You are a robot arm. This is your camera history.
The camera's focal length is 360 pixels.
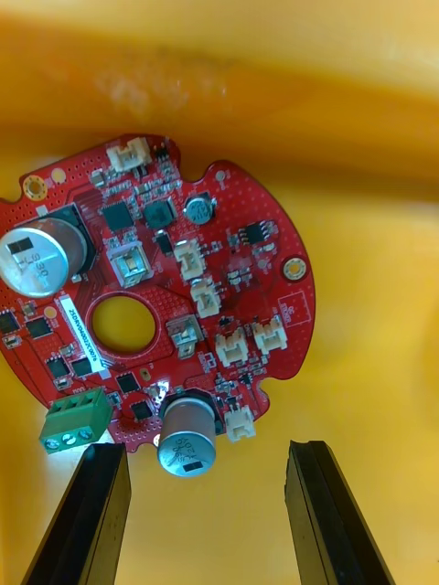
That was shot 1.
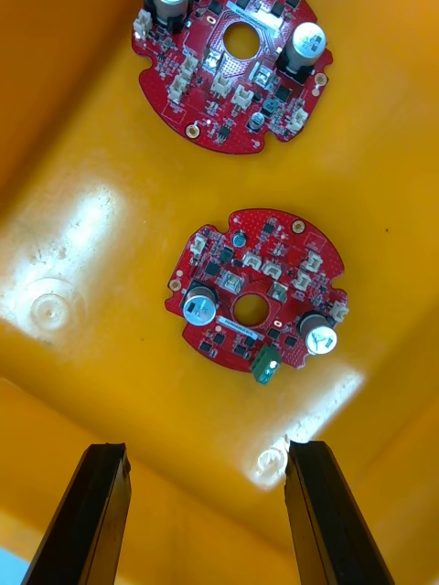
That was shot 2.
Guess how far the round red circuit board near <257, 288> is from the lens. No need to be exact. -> The camera is 19 cm from the round red circuit board near <257, 288>.
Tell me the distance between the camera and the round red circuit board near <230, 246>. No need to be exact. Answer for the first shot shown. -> The camera is 9 cm from the round red circuit board near <230, 246>.
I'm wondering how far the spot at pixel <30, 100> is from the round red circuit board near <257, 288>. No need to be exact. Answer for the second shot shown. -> It comes to 14 cm.
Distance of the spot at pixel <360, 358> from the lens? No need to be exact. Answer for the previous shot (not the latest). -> Maybe 13 cm.
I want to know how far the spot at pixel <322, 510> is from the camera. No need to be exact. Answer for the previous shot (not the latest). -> I'd say 8 cm.
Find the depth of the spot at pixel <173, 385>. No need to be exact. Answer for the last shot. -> Close to 21 cm.
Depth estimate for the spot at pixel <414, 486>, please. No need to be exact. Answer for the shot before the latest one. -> Around 15 cm.
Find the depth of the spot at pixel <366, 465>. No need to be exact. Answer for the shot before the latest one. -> The depth is 14 cm.
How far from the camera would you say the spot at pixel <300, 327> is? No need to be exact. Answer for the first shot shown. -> Somewhere near 10 cm.
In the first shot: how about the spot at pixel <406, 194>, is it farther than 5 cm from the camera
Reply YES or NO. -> YES
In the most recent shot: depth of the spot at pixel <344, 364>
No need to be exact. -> Maybe 21 cm.
